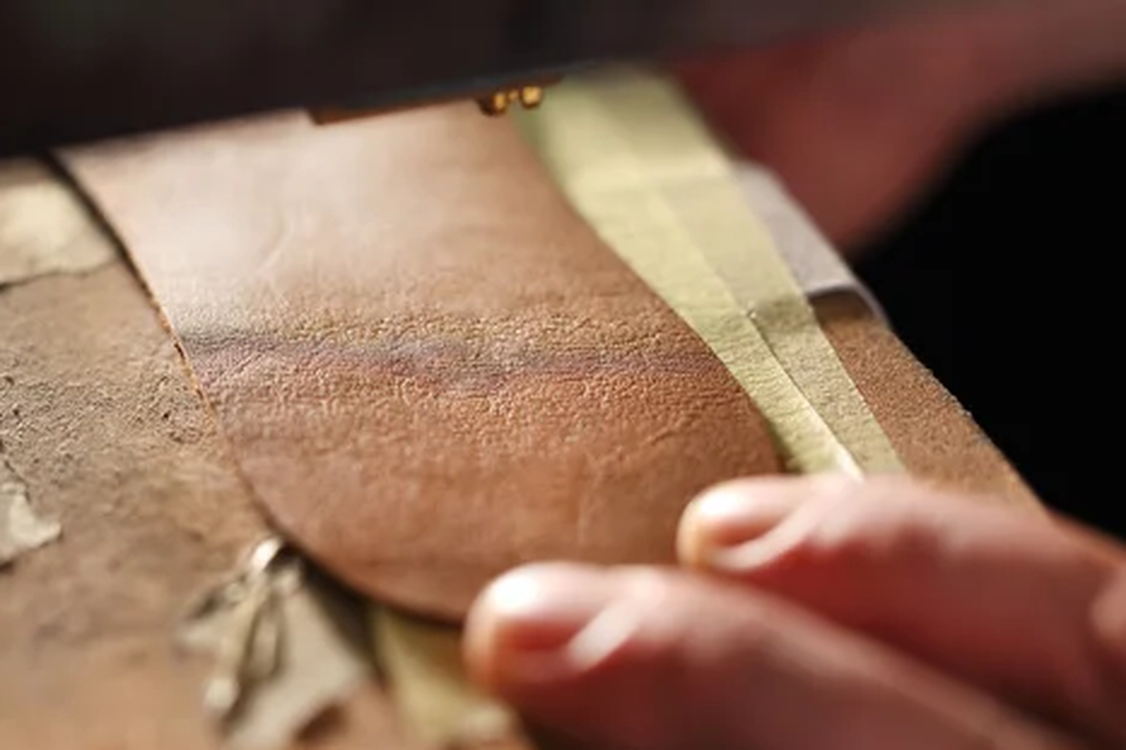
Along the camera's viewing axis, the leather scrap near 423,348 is 21.3 cm out.
